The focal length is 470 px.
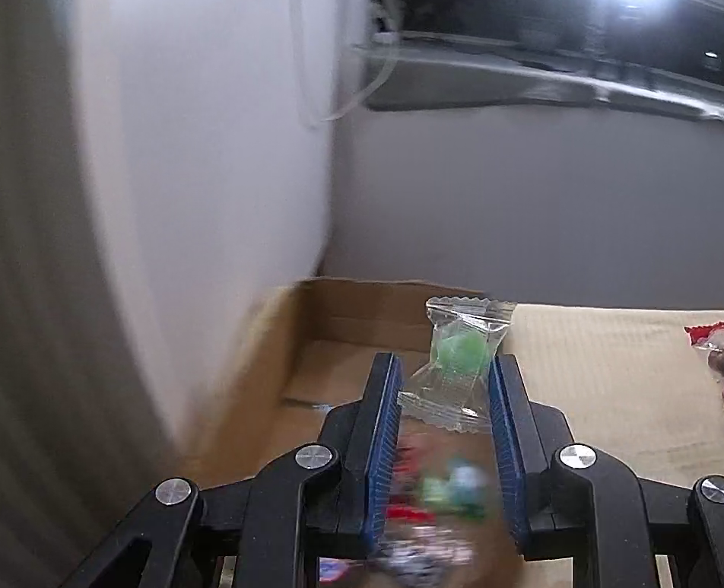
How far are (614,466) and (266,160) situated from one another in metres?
0.450

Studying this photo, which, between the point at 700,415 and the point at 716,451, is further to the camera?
the point at 700,415

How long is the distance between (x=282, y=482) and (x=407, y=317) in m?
0.310

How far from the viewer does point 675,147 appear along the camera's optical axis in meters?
0.706

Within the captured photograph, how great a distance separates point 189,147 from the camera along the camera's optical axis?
29.3 centimetres

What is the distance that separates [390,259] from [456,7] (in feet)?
3.057

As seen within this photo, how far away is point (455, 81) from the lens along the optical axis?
2.346 ft

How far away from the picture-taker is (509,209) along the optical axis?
82.9 cm

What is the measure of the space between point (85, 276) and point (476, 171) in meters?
0.713

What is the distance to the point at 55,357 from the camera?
0.258m

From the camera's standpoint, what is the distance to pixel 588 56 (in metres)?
1.203

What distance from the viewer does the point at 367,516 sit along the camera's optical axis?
0.076 metres

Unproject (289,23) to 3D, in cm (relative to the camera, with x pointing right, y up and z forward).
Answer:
(-9.1, 29.0, 44.8)

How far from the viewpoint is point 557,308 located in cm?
44.1

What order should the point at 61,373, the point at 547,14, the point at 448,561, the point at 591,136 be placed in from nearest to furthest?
the point at 448,561, the point at 61,373, the point at 591,136, the point at 547,14

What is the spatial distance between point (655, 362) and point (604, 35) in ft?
4.422

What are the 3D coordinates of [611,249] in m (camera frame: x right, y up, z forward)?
(0.501, 0.085, 0.845)

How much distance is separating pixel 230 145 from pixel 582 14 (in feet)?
4.543

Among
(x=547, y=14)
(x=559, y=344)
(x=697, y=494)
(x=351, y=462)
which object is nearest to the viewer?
(x=697, y=494)

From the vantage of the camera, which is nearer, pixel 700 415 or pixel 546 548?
pixel 546 548

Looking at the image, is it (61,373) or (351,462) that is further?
(61,373)

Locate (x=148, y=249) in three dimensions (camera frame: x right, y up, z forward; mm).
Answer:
(-127, 23, 256)

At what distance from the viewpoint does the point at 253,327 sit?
0.437m
